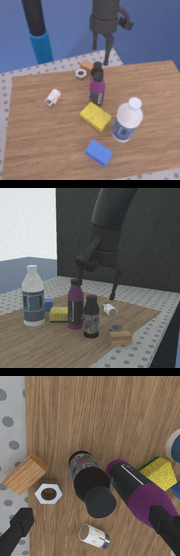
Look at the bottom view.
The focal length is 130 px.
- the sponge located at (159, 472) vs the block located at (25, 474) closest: block
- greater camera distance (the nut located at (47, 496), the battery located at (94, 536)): battery
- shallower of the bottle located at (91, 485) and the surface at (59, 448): bottle located at (91, 485)
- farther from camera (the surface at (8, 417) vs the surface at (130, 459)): surface at (130, 459)
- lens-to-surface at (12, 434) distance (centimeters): 19
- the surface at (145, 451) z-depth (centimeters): 25
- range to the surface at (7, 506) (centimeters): 24
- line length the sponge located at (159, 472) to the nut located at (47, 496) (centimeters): 20
